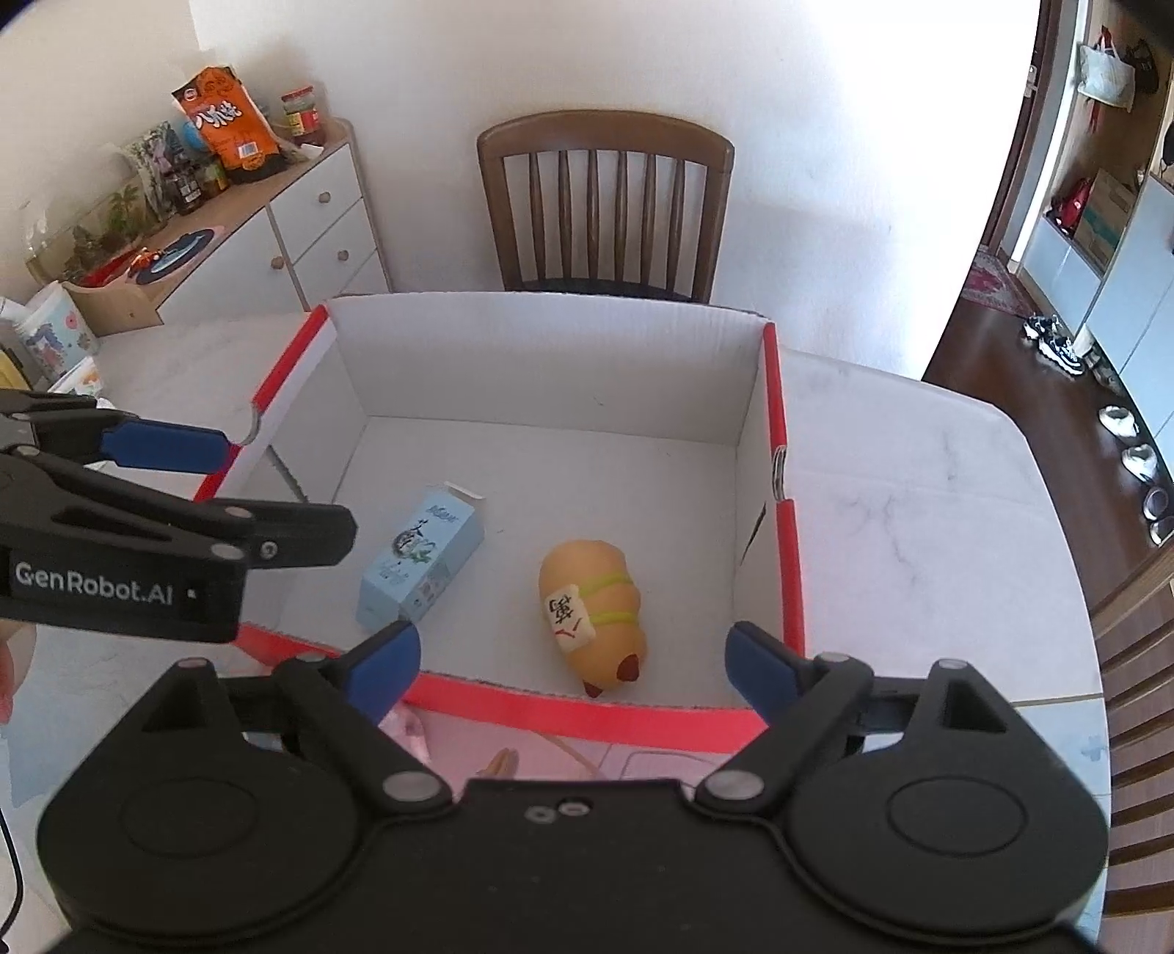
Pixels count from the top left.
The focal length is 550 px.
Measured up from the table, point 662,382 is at 56 mm.
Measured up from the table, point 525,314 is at 100 mm.
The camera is 288 mm above the table.
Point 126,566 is 226 mm above the table.
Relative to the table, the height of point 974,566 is 0 mm.
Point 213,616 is 208 mm above the table.
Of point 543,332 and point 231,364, point 231,364 is lower.
